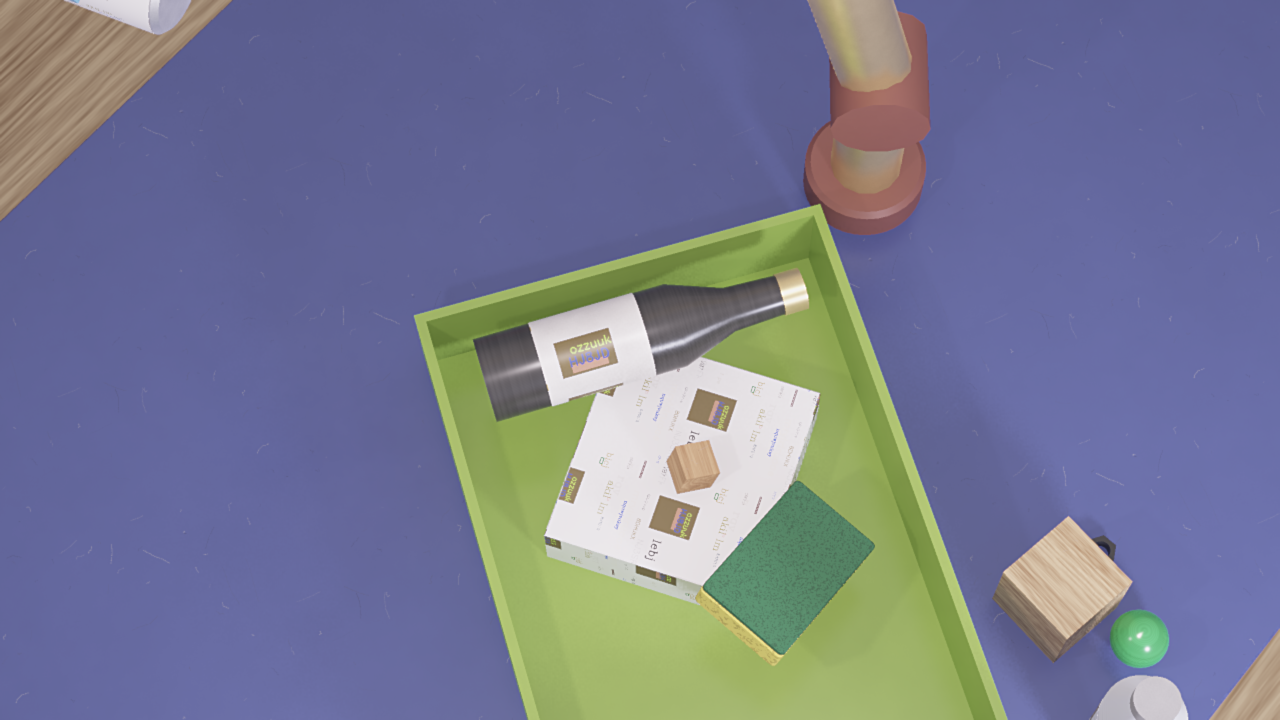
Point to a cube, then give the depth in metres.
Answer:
(1061, 589), 1.594 metres

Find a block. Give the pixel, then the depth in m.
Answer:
(693,466), 1.610 m

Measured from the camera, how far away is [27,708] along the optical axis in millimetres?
1634

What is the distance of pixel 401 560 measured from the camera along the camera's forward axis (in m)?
1.671

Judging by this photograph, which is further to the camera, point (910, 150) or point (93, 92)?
point (93, 92)

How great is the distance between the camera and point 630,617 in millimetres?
1650

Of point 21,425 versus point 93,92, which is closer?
point 21,425

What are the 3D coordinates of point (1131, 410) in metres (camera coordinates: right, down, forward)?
(0.355, 0.036, 1.708)

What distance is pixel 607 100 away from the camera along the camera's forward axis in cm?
181.1

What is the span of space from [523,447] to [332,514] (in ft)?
0.473

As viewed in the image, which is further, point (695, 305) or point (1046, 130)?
point (1046, 130)

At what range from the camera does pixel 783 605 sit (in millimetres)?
1567

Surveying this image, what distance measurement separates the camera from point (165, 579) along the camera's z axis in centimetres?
166.8

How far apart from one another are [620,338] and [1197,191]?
0.473 m

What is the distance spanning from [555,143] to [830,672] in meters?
0.458

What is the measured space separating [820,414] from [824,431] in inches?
0.53

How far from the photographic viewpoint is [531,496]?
1685 millimetres

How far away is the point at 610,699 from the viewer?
1.628 m

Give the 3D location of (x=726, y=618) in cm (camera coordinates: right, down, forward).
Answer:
(5.7, 17.1, 157.0)
